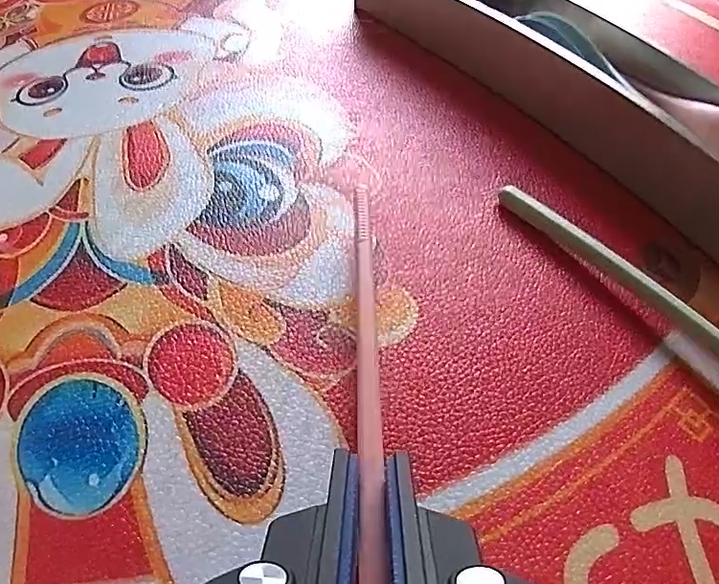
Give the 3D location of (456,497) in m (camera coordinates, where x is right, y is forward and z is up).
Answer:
(0.023, 0.135, -0.050)

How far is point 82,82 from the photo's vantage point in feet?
0.830

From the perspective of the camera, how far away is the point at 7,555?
0.109 m

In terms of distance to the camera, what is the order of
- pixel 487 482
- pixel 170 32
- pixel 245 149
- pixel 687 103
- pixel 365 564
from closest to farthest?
pixel 365 564, pixel 487 482, pixel 245 149, pixel 687 103, pixel 170 32

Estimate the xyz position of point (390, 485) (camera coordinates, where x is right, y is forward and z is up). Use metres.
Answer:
(0.006, 0.110, -0.037)

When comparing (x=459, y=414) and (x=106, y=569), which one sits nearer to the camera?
(x=106, y=569)

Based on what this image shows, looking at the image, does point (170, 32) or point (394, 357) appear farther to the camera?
point (170, 32)

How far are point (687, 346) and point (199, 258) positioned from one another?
0.540 feet

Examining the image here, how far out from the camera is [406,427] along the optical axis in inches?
5.82

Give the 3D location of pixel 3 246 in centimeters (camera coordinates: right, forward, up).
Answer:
(-12.1, 17.4, 1.6)

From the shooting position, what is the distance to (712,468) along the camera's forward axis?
5.76 inches

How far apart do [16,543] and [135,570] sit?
1.21 inches

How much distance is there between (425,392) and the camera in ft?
0.512

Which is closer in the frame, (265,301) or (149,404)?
(149,404)

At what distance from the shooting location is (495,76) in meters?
0.277

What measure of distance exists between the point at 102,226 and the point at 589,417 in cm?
16.5

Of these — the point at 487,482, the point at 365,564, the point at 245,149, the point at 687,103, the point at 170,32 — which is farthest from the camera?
the point at 170,32

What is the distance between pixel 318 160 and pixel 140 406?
0.121 meters

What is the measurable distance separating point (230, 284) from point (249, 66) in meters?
0.148

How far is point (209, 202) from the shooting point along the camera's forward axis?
0.199 meters

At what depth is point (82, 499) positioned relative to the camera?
0.122 metres

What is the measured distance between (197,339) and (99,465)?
0.150 ft

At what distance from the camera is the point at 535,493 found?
0.138 metres
